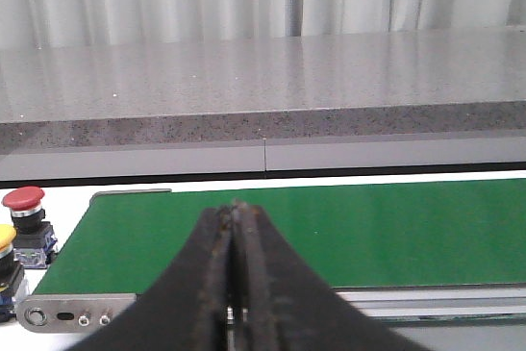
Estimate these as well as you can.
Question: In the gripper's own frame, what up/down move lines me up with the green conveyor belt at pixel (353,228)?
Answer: The up/down offset of the green conveyor belt at pixel (353,228) from the tool axis, in the tool frame, is 13.4 centimeters down.

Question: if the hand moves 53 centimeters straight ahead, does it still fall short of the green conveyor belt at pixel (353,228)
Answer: No

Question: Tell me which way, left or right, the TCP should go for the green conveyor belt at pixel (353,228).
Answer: In the photo, the green conveyor belt at pixel (353,228) is found to the right of the gripper.

